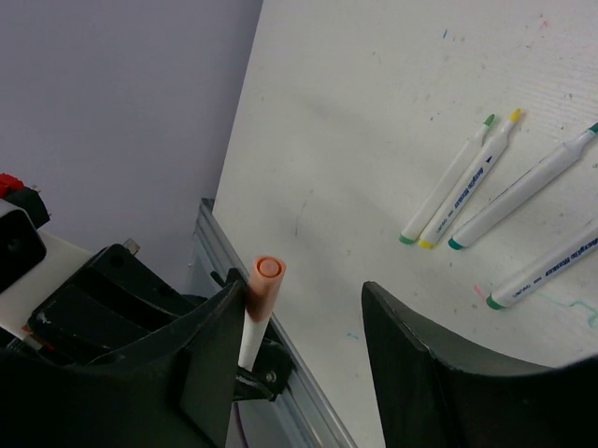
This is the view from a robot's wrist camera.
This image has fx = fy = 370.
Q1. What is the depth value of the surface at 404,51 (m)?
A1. ~0.313m

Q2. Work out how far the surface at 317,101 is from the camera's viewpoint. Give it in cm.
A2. ~41.7cm

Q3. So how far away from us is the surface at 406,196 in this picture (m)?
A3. ~0.306m

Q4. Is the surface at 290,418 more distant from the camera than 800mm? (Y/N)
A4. N

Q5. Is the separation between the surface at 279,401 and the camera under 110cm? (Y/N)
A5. Y

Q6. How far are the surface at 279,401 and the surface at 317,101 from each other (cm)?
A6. ~36.3cm

